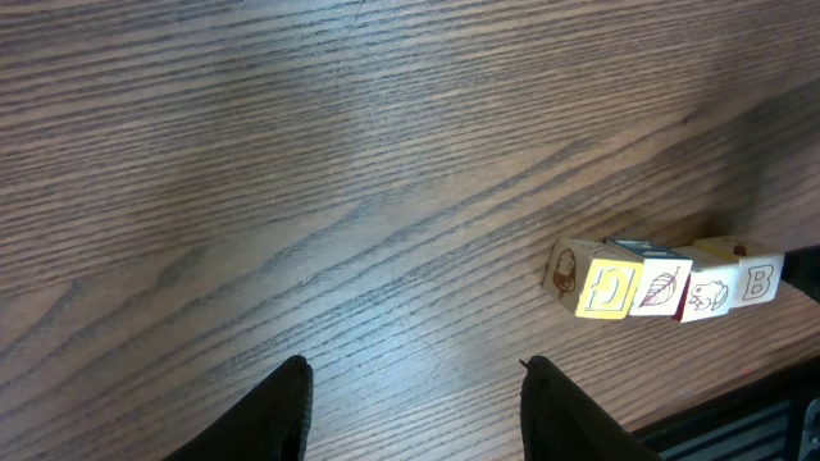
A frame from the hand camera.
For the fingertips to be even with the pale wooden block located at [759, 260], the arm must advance 11 centimetres.
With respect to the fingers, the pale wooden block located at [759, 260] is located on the right.
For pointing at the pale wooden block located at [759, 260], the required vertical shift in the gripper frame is down.
